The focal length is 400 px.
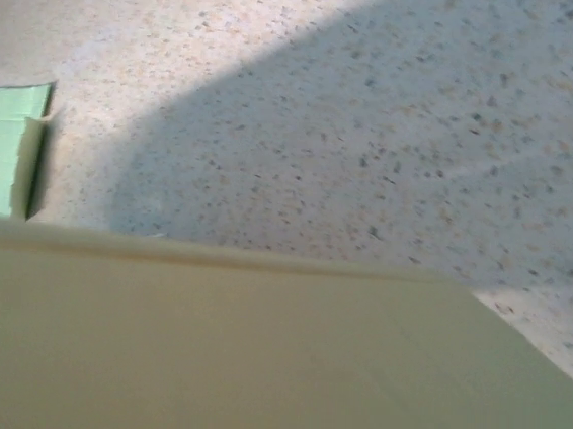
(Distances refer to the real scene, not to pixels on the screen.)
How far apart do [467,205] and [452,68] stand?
56 mm

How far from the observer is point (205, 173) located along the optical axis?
9.33 inches

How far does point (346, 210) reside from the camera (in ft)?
0.577

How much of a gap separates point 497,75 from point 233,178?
0.445 ft

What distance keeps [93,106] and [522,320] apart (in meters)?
0.342

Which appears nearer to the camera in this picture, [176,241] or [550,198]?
[550,198]

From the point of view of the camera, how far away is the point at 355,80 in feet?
0.603

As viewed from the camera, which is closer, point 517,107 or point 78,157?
point 517,107

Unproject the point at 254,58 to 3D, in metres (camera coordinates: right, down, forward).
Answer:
(-0.018, -0.089, 0.227)

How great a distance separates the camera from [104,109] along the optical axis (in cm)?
32.3

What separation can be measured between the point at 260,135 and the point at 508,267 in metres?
0.135

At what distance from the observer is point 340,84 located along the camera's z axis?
0.618ft

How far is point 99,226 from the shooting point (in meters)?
0.300

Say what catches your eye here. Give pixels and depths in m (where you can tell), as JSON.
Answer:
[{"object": "box panel", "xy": [218, 362]}, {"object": "counter", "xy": [370, 130], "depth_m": 0.175}]

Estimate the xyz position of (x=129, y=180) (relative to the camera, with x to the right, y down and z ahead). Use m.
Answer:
(-0.113, -0.024, 0.285)

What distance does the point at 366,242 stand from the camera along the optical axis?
0.168m

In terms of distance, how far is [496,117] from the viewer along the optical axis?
14.5 cm

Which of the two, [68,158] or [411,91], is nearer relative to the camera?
[411,91]
